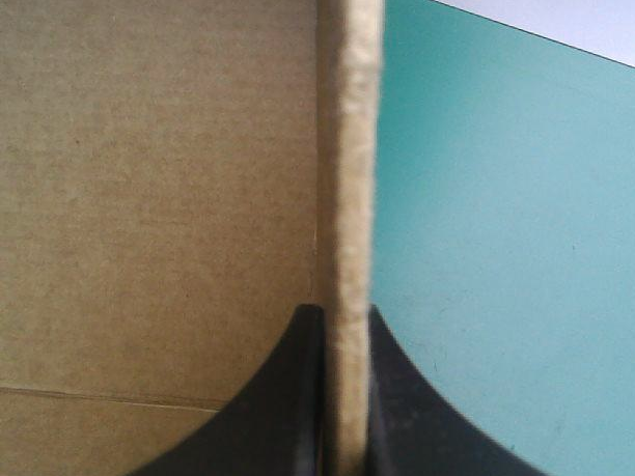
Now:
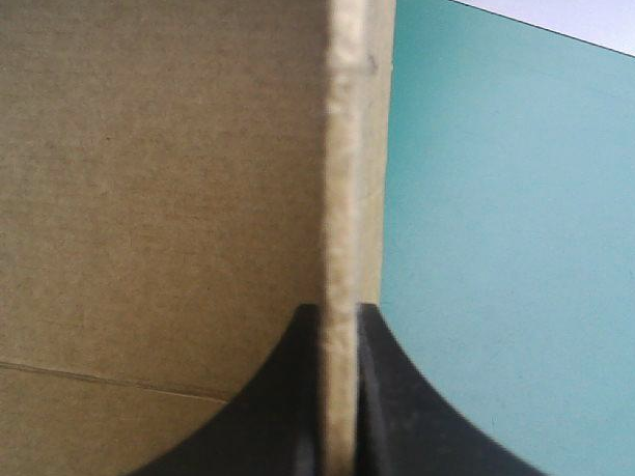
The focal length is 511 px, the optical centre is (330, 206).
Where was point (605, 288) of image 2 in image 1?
[542, 259]
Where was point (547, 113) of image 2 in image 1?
[508, 106]
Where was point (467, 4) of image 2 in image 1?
[447, 8]
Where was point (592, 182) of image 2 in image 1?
[542, 167]
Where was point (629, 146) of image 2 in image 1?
[579, 137]
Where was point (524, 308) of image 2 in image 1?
[468, 273]
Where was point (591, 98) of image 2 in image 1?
[550, 94]
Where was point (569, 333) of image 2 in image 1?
[505, 296]
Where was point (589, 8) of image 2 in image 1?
[558, 14]
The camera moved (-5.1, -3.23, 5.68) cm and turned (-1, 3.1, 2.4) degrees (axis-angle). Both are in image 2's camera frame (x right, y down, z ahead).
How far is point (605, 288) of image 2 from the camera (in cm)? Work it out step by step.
In image 1: (542, 259)
Lens distortion: small
With the camera's turn undone = (542, 259) rotated by (1, -3.1, -2.4) degrees = (512, 241)
Parallax in x = 512 − 605 = -93 px
Pixels from centre = 512 − 330 = 182 px
Depth = (focal length × move right − pixels from centre × move ahead) ÷ parallax = (511 × (-5.1) − 182 × 5.68) ÷ (-93) = (-2606.1 − 1033.76) ÷ (-93) = -3639.86 ÷ (-93) = 39.1 cm
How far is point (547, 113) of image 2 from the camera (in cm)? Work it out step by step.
In image 1: (508, 106)
Lens distortion: small
With the camera's turn undone = (508, 106) rotated by (1, -3.1, -2.4) degrees = (474, 92)
Parallax in x = 474 − 547 = -73 px
Pixels from centre = 474 − 330 = 144 px
Depth = (focal length × move right − pixels from centre × move ahead) ÷ parallax = (511 × (-5.1) − 144 × 5.68) ÷ (-73) = (-2606.1 − 817.92) ÷ (-73) = -3424.02 ÷ (-73) = 46.9 cm
